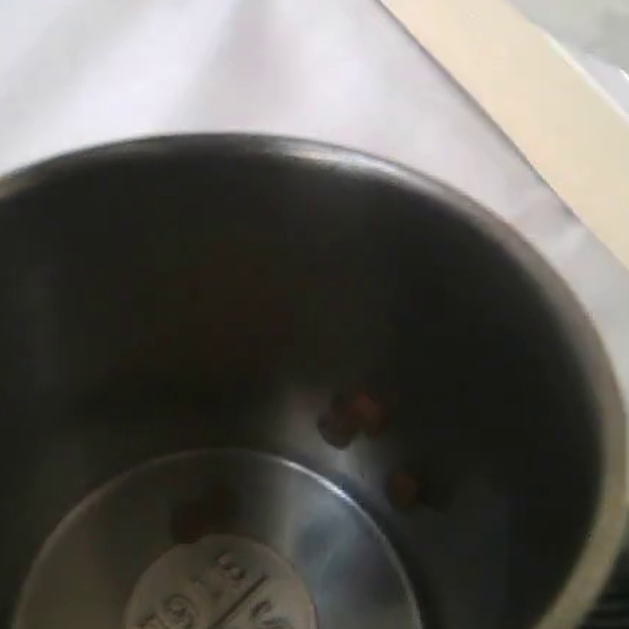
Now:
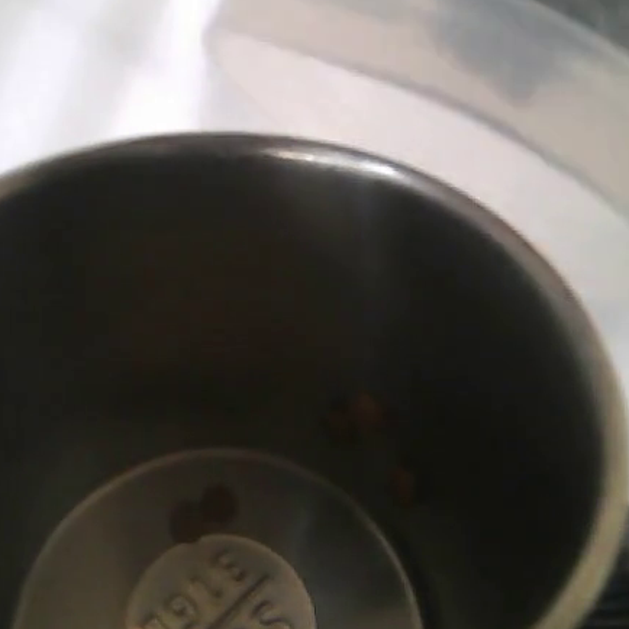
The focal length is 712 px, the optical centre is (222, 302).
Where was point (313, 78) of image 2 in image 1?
[331, 57]
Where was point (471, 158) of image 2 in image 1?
[459, 183]
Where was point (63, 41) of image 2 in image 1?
out of view
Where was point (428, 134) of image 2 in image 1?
[425, 146]
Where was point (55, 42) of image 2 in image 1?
out of view
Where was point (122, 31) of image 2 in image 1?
out of view
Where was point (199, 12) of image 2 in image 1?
out of view
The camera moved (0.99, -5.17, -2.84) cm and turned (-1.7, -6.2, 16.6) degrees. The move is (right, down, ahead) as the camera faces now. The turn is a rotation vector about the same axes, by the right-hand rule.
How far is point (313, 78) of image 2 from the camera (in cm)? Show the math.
Same point in image 1: (331, 57)
Lens distortion: small
Corrected for the turn = (331, 57) rotated by (1.7, 6.2, -16.6) degrees = (331, -4)
Shift in y = -4 − 78 = -82 px
Pixels from centre = -4 − 302 = -306 px
Depth = (focal length × move down − pixels from centre × move ahead) ÷ shift = (712 × (-5.17) − (-306) × (-2.84)) ÷ (-82) = (-3681.04 − 869.04) ÷ (-82) = -4550.08 ÷ (-82) = 55.5 cm
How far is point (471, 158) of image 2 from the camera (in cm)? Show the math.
Same point in image 1: (459, 183)
Lens distortion: small
Corrected for the turn = (459, 183) rotated by (1.7, 6.2, -16.6) degrees = (499, 79)
Shift in y = 79 − 158 = -79 px
Pixels from centre = 79 − 302 = -223 px
Depth = (focal length × move down − pixels from centre × move ahead) ÷ shift = (712 × (-5.17) − (-223) × (-2.84)) ÷ (-79) = (-3681.04 − 633.32) ÷ (-79) = -4314.36 ÷ (-79) = 54.6 cm
